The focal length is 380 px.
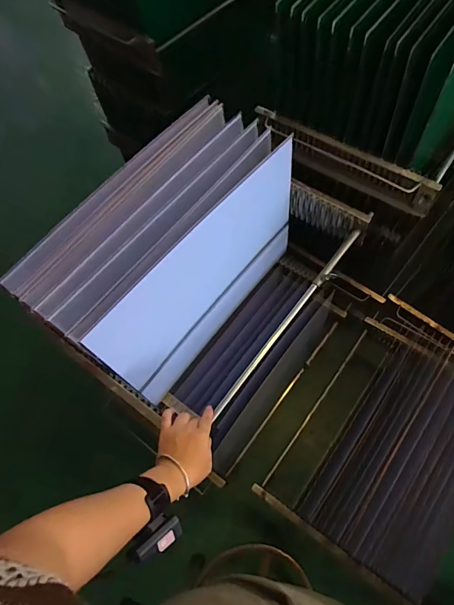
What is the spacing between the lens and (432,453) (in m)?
0.743

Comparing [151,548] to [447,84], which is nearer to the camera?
[151,548]

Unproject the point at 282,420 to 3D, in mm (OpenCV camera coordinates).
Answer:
(162, 346, 1058)

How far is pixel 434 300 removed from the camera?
104.4 centimetres

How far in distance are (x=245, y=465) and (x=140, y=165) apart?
0.799 meters

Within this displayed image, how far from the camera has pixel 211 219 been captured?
2.171ft

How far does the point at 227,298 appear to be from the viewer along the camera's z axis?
2.831 feet

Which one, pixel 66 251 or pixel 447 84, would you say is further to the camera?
pixel 447 84

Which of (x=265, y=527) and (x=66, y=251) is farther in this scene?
(x=265, y=527)

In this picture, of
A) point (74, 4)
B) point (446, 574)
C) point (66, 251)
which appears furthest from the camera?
point (74, 4)

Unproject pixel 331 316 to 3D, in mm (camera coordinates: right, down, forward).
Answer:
(289, 42, 1028)

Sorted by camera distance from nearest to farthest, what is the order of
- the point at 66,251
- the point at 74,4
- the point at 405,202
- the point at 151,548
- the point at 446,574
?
the point at 151,548, the point at 66,251, the point at 405,202, the point at 446,574, the point at 74,4

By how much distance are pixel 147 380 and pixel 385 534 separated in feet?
1.838

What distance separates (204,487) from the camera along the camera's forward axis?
86.5cm

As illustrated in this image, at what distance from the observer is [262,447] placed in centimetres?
104.0

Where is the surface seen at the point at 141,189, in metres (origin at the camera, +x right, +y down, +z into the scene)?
(-0.144, -0.190, 0.674)

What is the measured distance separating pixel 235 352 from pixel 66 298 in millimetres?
410

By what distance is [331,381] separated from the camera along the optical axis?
1005 mm

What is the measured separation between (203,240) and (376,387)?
1.681 ft

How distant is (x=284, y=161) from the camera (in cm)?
73.9

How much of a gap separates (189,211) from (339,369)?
62.4 centimetres

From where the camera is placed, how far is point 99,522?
0.366 m

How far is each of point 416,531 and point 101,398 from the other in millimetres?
778
